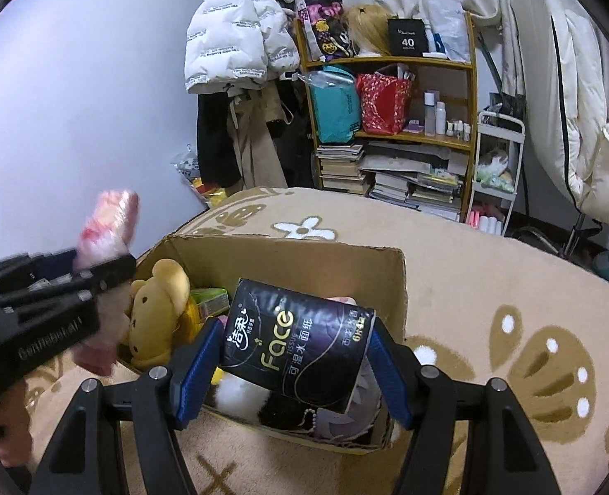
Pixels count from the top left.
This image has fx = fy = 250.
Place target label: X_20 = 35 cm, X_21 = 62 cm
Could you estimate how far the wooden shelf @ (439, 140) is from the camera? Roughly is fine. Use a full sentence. The range from the camera to the wooden shelf @ (439, 140) is 83 centimeters.
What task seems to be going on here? Packing or unpacking items in a cardboard box
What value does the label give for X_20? 35 cm
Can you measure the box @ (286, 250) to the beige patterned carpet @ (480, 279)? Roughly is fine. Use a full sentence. The estimated distance from the beige patterned carpet @ (480, 279) to the box @ (286, 250) is 27 centimeters.
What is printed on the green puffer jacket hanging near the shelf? The puffer jacket is white, not green; it has small dark lettering.
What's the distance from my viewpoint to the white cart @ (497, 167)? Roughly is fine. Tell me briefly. The scene depth at the white cart @ (497, 167) is 74 centimeters.
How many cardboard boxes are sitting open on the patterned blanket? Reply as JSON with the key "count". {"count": 1}
